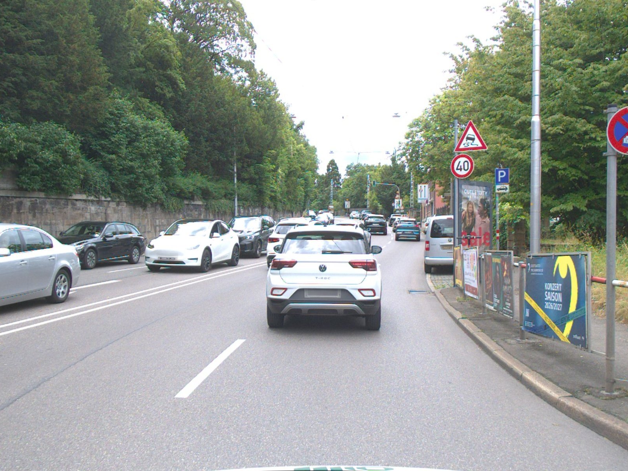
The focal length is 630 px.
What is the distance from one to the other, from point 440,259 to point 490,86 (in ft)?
19.7

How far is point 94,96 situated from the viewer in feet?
82.5

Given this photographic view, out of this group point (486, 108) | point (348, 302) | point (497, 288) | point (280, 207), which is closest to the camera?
point (348, 302)

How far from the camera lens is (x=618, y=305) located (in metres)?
9.68

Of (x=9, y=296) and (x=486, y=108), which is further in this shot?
(x=486, y=108)

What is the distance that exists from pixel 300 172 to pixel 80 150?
4618 centimetres

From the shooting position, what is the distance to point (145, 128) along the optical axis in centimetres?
2975

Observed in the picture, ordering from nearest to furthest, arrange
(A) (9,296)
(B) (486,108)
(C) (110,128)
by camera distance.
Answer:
(A) (9,296)
(B) (486,108)
(C) (110,128)

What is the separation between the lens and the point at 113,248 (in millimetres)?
21498

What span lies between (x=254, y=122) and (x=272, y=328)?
38265 mm

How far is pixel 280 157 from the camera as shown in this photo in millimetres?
61185

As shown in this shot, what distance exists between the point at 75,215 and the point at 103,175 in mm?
2425

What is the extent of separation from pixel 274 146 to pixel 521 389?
49.2 meters

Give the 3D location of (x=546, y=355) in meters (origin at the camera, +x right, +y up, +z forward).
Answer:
(2.68, -1.33, 7.35)

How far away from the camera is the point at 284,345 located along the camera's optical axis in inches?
335

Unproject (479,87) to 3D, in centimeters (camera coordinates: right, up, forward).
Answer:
(606, 515, 2320)

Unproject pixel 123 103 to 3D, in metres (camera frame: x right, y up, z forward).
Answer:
(-8.54, 5.66, 28.35)

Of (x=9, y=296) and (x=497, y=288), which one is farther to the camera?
(x=9, y=296)

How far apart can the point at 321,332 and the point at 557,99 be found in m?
12.6

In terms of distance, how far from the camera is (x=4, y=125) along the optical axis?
20.4 m

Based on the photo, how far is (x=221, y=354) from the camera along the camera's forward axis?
7.79 m

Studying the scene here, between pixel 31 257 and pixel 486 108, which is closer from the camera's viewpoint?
pixel 31 257

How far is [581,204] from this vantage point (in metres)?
19.0
